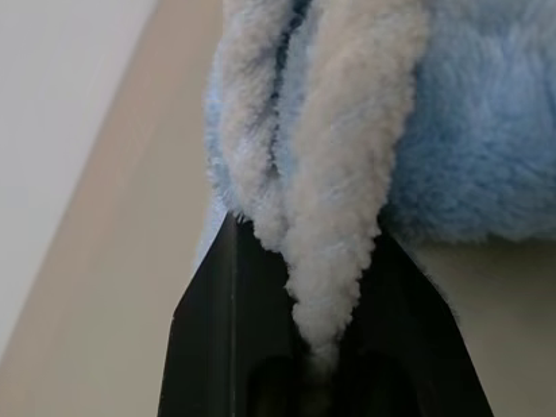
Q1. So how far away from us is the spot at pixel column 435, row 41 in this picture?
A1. Approximately 0.067 metres

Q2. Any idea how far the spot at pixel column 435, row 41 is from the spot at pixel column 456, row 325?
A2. Approximately 0.034 metres

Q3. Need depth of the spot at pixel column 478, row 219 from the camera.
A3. Approximately 0.069 metres

